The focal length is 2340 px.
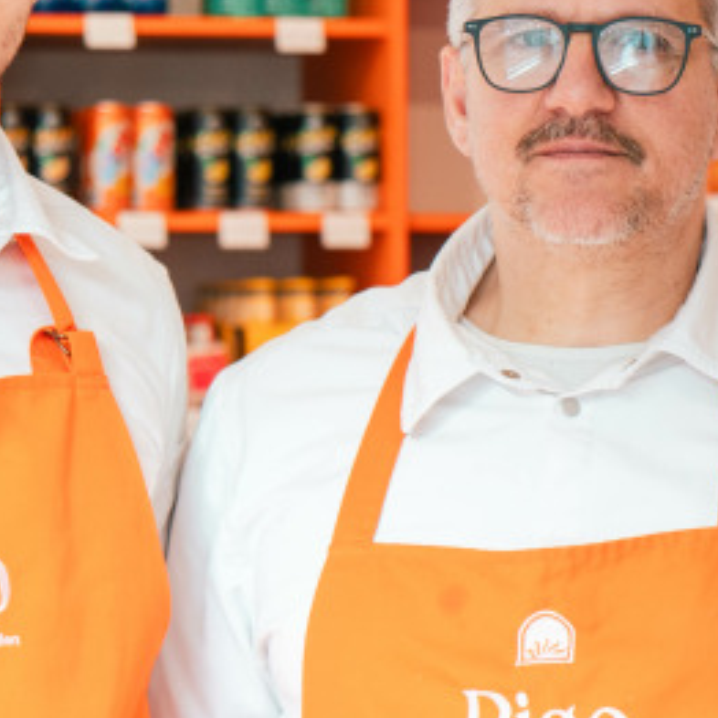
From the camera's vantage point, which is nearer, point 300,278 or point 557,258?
point 557,258

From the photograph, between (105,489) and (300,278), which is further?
(300,278)

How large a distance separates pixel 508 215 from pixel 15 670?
0.56 m

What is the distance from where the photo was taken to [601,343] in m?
2.04

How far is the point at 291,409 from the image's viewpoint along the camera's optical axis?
2.09 m

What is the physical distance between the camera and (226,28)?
439 centimetres

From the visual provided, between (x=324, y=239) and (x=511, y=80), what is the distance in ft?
8.10

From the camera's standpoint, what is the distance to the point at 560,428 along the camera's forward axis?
1978 millimetres

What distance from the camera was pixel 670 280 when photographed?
2.02m

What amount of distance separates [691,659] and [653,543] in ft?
0.33

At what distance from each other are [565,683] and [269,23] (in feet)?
8.93

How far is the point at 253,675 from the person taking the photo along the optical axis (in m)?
2.12

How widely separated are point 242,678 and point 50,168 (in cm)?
232

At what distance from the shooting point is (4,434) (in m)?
1.95

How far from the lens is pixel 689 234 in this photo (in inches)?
80.4

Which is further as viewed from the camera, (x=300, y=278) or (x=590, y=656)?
(x=300, y=278)

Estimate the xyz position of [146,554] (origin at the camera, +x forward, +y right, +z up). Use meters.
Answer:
(2.03, -0.18, -0.17)

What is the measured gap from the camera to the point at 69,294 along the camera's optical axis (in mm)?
2114

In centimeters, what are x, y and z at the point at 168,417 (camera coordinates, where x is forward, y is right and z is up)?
(220, -18, -6)

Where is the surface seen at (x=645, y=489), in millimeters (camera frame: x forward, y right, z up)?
(1949, 236, -108)

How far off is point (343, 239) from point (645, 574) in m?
2.55
